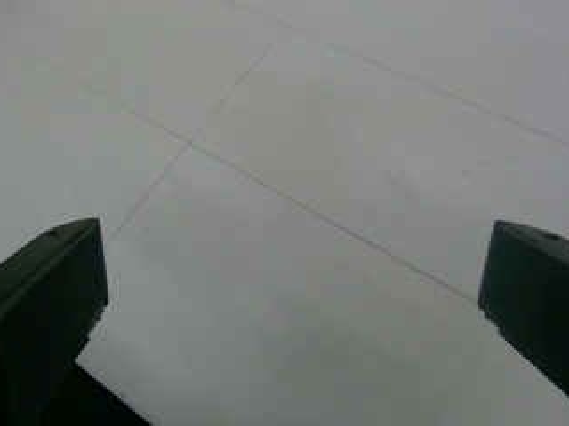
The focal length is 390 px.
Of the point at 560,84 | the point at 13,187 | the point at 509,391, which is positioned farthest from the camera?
the point at 560,84

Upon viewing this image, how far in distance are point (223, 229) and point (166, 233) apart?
1.04 inches

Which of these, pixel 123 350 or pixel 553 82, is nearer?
pixel 123 350

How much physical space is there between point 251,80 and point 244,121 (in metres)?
0.03

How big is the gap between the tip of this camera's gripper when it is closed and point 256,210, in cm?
6.9

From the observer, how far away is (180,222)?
0.582 ft

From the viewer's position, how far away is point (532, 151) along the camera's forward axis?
0.633 ft

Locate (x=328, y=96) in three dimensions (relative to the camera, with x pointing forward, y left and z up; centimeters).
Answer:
(20.5, -2.2, 6.1)

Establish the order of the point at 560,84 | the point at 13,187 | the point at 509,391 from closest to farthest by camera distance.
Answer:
1. the point at 509,391
2. the point at 13,187
3. the point at 560,84

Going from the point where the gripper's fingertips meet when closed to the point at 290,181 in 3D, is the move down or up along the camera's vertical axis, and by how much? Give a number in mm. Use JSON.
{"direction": "up", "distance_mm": 21}

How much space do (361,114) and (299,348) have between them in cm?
11.9

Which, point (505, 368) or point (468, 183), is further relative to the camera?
point (468, 183)

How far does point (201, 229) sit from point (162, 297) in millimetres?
35

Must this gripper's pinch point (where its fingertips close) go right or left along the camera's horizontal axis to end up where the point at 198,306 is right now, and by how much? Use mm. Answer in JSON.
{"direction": "left", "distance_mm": 37}

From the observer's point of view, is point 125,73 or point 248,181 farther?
point 125,73

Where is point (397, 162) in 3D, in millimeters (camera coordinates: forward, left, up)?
(190, -54, 24)

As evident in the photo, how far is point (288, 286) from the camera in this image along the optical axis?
16.7cm

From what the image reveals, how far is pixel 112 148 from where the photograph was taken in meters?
0.19

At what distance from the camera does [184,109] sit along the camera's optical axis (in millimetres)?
202

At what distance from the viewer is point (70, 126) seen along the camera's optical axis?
0.646 feet

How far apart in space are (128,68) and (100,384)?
0.16 meters

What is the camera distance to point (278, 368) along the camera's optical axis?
0.15 metres

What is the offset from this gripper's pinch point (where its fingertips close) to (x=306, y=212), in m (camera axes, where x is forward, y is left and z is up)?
(0.068, -0.010, 0.007)

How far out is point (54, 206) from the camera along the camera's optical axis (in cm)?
18.0

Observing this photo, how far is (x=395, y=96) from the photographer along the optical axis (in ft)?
0.67

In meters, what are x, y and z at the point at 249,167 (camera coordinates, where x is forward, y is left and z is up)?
(0.189, 0.017, 0.022)

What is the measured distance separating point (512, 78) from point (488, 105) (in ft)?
0.07
